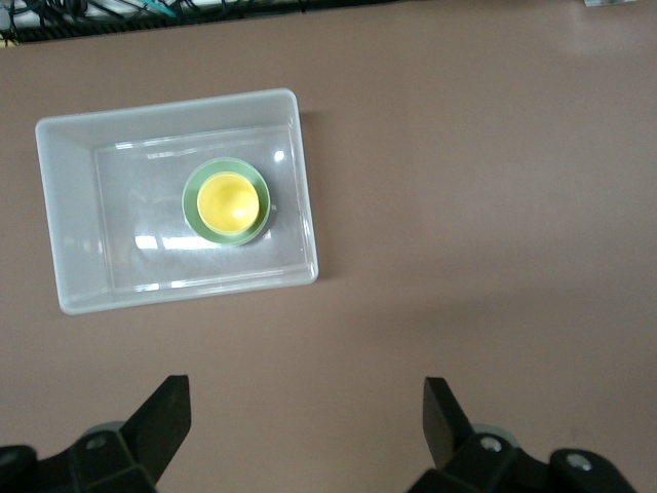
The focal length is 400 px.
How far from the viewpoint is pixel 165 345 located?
1.907 ft

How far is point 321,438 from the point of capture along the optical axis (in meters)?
0.590

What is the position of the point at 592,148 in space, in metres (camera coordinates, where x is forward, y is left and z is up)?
(0.600, -0.397, 0.156)

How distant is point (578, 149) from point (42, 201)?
2.622 ft

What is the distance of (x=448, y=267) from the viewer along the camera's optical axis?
594 millimetres

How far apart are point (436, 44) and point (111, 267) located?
1.913ft

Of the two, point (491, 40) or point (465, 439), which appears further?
point (491, 40)

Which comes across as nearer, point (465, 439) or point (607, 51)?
point (465, 439)

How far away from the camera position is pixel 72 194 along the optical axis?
527 millimetres

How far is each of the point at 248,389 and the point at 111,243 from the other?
29.4 cm

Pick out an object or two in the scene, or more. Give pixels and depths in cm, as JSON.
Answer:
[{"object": "bowl", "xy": [262, 220], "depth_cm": 56.2}, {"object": "box", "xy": [72, 226], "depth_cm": 52.2}, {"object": "cup", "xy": [226, 200], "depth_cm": 55.2}]

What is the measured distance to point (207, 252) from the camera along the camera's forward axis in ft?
1.919

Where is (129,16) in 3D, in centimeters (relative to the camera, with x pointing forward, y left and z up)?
(58.2, 29.8, 34.5)

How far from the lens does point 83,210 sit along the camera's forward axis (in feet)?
1.799

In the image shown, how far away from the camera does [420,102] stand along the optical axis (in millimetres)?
590

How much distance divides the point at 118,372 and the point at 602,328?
0.729 meters

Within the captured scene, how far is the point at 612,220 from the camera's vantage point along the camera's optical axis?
602 millimetres
